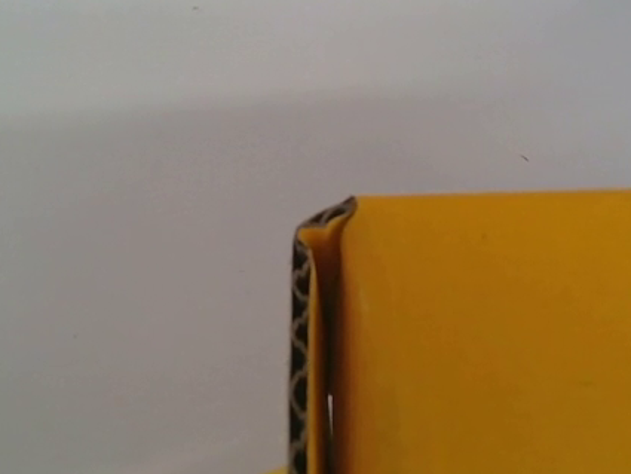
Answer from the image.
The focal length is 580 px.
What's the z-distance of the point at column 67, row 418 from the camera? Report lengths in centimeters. 20.1 centimeters
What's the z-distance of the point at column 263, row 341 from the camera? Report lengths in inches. 9.4 inches
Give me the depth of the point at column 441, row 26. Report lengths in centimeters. 40.1 centimeters
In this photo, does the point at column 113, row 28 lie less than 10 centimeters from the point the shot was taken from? no
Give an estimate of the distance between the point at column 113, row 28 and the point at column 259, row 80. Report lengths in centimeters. 7.6 centimeters
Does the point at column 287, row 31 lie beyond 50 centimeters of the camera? no
